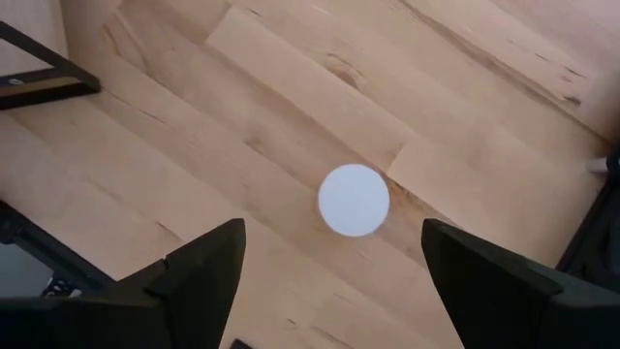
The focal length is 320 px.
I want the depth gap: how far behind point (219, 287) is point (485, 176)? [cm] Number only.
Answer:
18.0
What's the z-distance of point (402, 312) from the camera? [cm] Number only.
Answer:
25.4
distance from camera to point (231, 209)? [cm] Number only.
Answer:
25.4
